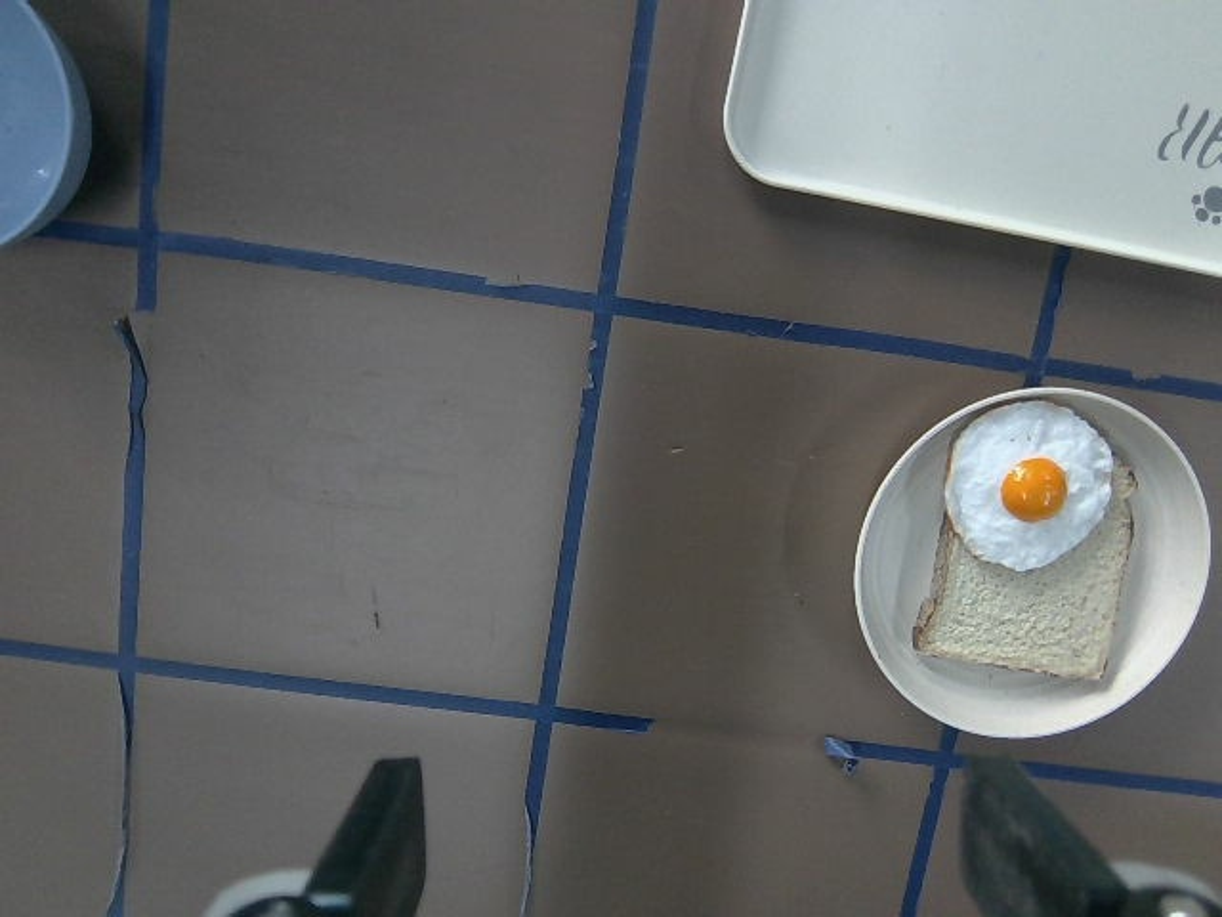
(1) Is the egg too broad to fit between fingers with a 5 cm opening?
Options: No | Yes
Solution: Yes
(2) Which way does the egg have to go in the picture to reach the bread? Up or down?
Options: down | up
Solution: down
